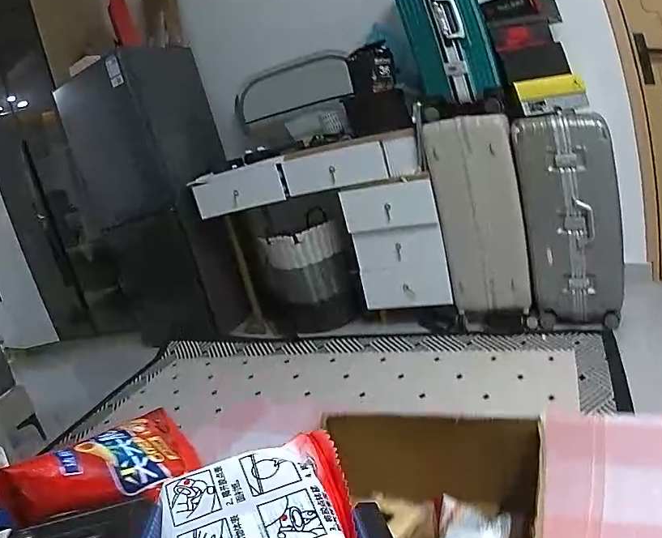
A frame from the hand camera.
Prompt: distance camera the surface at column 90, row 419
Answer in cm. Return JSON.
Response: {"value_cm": 209}

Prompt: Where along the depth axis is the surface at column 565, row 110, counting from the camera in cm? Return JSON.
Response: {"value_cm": 178}

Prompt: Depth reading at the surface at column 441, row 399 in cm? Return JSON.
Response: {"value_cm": 164}

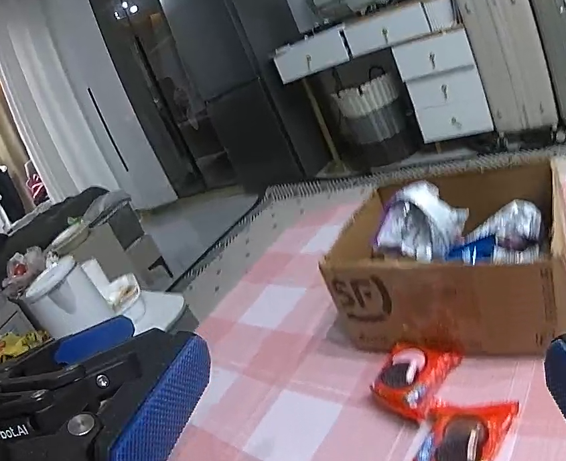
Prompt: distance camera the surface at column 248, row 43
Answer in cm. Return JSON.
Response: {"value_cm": 234}

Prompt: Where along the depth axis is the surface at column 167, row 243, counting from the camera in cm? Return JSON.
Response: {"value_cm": 303}

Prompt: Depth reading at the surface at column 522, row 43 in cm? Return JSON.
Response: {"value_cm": 150}

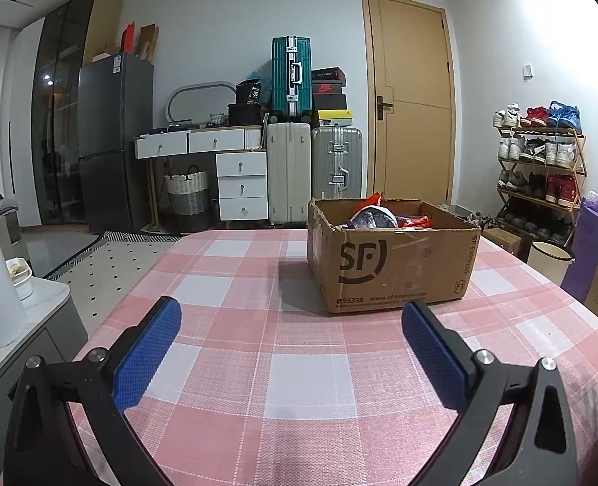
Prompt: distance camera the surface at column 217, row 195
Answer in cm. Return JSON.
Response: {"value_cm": 239}

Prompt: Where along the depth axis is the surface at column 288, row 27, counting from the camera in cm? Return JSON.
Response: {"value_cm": 205}

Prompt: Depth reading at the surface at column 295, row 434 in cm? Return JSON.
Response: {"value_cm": 20}

